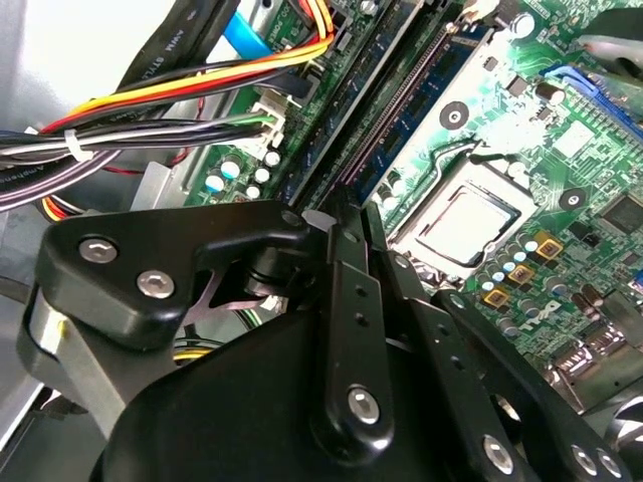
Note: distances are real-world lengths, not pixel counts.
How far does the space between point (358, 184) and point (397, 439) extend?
114 millimetres

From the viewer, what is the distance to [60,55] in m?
0.166

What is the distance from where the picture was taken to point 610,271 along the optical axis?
211 millimetres

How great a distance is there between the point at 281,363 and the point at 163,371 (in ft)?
0.071

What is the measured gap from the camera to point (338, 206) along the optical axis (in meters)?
0.147

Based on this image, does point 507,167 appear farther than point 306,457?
Yes

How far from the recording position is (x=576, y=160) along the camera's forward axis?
0.574ft

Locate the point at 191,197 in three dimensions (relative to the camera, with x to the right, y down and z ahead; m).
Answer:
(-0.060, -0.019, 0.184)

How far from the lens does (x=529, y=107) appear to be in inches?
6.38

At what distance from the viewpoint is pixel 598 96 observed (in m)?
0.149

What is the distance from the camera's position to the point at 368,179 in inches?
6.52

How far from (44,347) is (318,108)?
0.404 ft

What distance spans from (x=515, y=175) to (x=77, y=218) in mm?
167

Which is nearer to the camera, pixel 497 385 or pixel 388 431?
pixel 388 431

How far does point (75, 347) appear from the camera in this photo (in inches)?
2.83

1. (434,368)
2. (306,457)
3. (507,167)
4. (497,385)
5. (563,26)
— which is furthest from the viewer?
(507,167)

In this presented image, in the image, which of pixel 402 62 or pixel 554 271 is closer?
pixel 402 62

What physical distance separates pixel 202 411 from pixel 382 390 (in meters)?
0.031

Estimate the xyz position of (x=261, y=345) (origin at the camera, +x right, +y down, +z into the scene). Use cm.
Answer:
(-1.2, 2.1, 7.9)

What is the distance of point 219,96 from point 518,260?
0.159 metres

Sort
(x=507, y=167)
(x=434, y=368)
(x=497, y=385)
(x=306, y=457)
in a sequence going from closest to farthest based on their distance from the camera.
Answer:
(x=306, y=457) → (x=434, y=368) → (x=497, y=385) → (x=507, y=167)

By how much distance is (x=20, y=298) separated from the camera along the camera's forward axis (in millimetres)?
130

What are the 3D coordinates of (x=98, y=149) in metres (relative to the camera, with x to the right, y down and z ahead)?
(-0.063, -0.025, 0.112)
